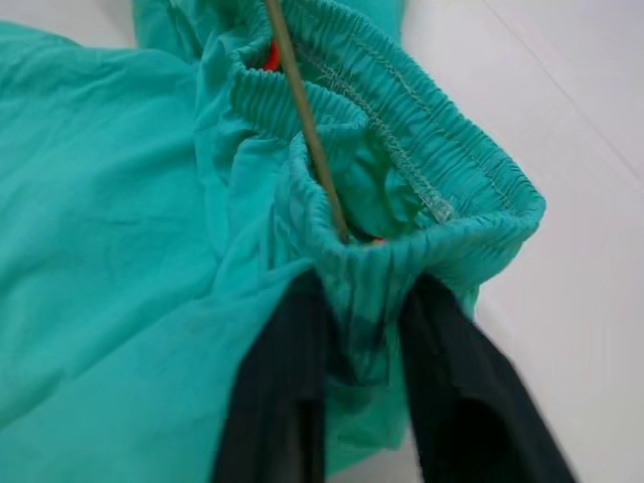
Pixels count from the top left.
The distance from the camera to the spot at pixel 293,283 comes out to 0.078 meters.
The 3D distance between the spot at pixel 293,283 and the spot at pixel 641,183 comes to 0.314 meters.
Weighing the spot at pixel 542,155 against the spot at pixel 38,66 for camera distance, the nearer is the spot at pixel 38,66.
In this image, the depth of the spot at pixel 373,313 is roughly 0.077 meters.
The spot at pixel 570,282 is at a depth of 0.242 meters.
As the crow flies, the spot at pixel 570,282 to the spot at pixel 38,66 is 0.316 meters.
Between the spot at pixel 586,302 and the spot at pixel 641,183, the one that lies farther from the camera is the spot at pixel 641,183.
